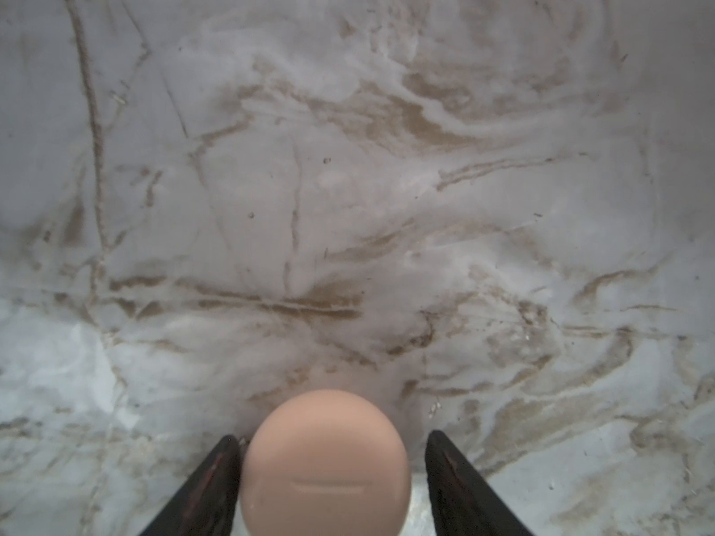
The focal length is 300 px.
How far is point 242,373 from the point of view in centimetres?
9.3

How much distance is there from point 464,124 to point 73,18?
0.407 feet

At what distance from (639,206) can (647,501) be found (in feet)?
0.33

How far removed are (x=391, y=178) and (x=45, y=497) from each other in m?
0.14

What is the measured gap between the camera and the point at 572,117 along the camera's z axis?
0.11 meters

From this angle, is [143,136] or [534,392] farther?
[534,392]

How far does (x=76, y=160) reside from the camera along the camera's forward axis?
86 mm

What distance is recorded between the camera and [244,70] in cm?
9.4

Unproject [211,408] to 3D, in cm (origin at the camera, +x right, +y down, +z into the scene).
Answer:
(-4.7, 4.2, 9.2)

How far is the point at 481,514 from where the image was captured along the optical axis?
6.3 cm

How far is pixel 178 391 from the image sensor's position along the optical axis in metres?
0.09

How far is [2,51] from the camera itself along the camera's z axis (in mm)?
83

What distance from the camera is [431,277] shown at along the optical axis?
10.4cm

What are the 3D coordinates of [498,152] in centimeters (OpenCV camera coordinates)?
(4.7, -3.6, 10.8)

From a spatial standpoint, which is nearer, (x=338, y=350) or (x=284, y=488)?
(x=284, y=488)

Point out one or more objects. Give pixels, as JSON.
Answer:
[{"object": "round pale pink charging case", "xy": [325, 464]}]

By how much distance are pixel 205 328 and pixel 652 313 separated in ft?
0.51

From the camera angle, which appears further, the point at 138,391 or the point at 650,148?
the point at 650,148
